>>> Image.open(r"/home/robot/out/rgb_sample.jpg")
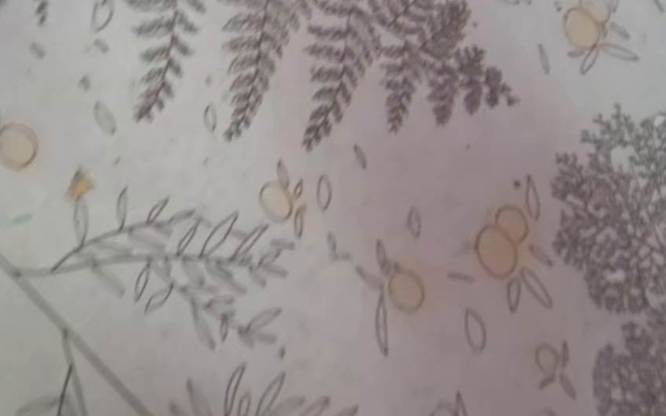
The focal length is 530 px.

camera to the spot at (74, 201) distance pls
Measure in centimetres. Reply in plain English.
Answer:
About 9.8 cm.
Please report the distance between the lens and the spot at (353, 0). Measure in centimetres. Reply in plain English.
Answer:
It's 13.4 cm away.
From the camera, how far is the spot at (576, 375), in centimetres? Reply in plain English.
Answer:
Close to 13.9 cm.
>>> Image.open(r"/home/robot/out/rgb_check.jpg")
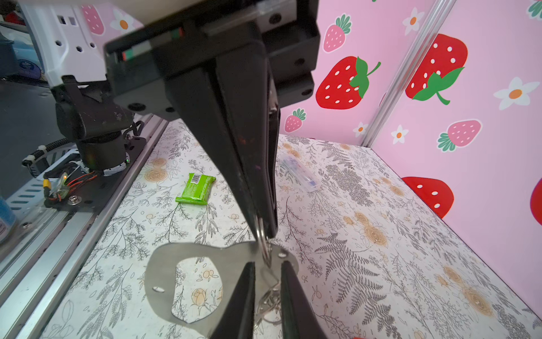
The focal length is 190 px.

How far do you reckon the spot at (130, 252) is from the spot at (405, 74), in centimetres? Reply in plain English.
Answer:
85.1 cm
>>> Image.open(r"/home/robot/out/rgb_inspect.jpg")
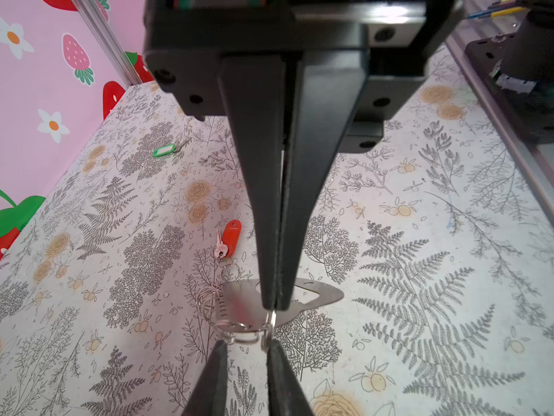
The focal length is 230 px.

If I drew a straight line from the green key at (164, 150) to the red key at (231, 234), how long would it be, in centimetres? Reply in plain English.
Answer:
Approximately 23.5 cm.
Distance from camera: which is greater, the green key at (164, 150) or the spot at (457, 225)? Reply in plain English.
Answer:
The green key at (164, 150) is more distant.
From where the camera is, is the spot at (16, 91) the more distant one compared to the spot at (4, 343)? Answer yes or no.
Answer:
Yes.
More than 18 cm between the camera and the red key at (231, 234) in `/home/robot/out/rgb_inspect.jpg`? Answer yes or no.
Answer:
Yes.
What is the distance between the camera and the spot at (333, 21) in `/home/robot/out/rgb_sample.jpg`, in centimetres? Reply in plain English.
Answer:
Its depth is about 13.1 cm.
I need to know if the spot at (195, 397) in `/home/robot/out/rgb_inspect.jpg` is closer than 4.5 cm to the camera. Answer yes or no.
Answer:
No.
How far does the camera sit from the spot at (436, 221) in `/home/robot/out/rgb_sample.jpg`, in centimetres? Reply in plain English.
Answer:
13.2 cm.
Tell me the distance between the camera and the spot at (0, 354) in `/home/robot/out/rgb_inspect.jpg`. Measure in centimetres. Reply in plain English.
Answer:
Depth: 23.9 cm.
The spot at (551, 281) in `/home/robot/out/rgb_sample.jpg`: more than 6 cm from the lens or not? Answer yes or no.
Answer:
Yes.
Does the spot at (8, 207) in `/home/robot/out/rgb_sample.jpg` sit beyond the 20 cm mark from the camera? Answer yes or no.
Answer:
No.
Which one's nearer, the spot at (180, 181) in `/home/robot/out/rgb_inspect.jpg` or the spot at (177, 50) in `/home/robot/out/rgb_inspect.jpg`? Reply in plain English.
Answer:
I'd say the spot at (177, 50) in `/home/robot/out/rgb_inspect.jpg`.
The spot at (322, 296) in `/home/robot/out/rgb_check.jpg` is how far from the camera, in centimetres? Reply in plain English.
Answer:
I'd say 27.0 cm.
